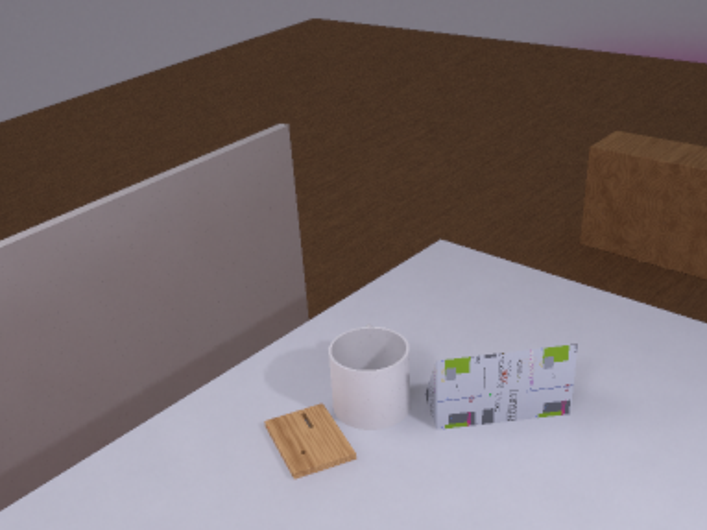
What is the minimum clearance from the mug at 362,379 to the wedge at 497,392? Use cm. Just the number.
1.9
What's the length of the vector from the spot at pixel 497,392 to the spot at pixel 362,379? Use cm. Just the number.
14.4
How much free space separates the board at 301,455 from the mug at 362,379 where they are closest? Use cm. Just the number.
0.9
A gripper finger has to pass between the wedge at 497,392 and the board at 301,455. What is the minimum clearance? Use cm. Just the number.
9.7
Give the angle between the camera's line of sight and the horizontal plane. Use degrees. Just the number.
28
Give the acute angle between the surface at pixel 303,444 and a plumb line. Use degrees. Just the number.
90
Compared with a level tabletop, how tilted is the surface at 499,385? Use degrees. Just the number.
90
